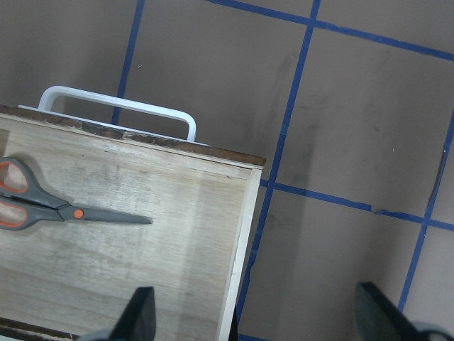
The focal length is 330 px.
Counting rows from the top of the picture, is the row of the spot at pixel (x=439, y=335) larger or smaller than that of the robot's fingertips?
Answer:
larger
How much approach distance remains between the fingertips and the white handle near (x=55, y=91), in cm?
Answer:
around 20.7 centimetres
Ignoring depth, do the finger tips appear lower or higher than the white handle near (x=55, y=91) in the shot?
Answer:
lower
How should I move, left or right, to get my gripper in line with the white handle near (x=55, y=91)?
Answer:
left
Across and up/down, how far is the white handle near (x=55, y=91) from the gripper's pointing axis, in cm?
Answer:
left by 20.0 centimetres, then up by 12.5 centimetres
